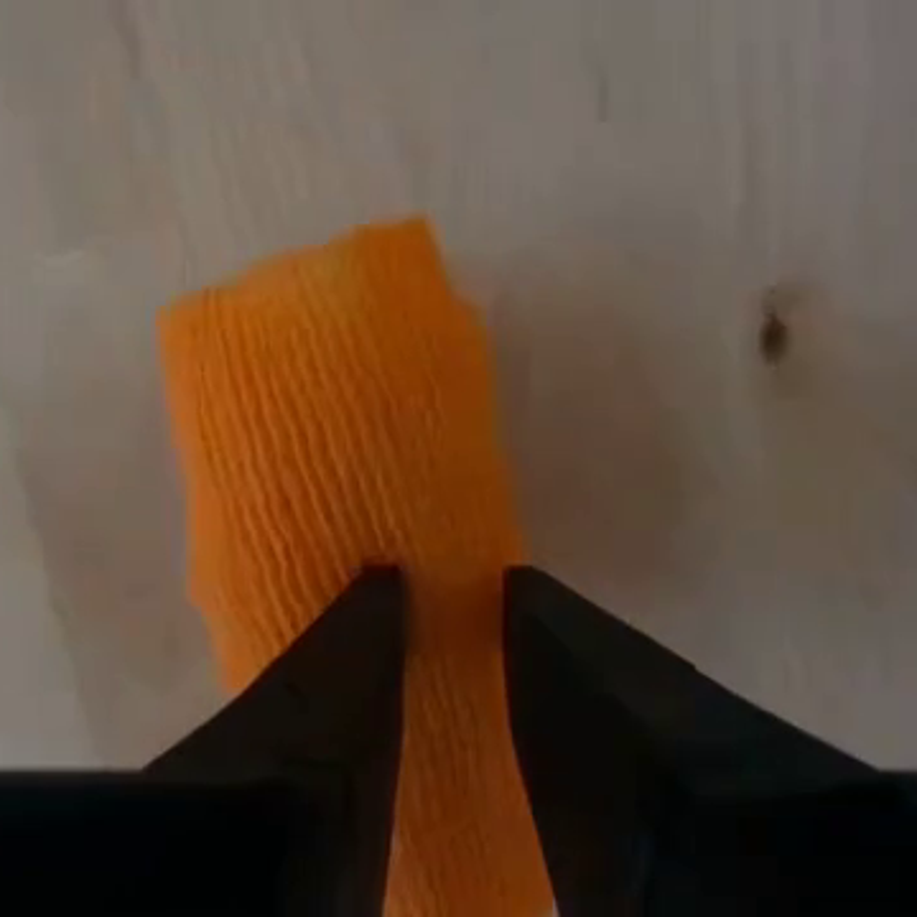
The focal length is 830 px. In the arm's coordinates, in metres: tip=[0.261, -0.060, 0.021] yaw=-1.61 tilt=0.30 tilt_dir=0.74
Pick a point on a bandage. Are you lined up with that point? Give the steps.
Bandage: pixel (329, 383)
Going straight down, the gripper lands at: (450, 609)
Gap right in the picture ≈ -0.015 m
Gap up in the picture ≈ 0.029 m
Picture right, in the arm's axes = (cos(yaw), sin(yaw)) = (cos(-1.61), sin(-1.61)) = (-0.039, -0.999)
Picture up, in the arm's axes = (-sin(yaw), cos(yaw)) = (0.999, -0.039)
Move = gap right × picture right + gap up × picture up = -0.015 × (-0.039, -0.999) + 0.029 × (0.999, -0.039) = (0.030, 0.014) m
Goal = tip + move = (0.261, -0.060) + (0.030, 0.014) = (0.291, -0.046) m
Length of the move = √(0.030² + 0.014²) = 0.033 m
Lined up (within 0.02 m)? 0.033 ≥ 0.02, so no
